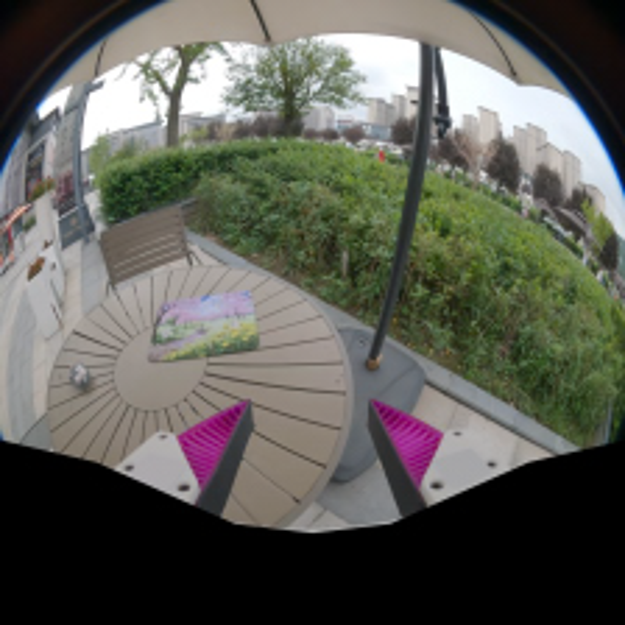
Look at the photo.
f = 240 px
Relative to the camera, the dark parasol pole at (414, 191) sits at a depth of 66.9 centimeters.
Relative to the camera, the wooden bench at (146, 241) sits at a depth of 101.8 centimeters.
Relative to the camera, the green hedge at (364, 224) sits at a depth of 175.0 centimeters.
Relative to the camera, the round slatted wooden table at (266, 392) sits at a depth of 43.2 centimeters.
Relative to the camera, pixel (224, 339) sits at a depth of 52.4 centimeters.
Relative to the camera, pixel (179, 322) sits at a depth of 55.1 centimeters.
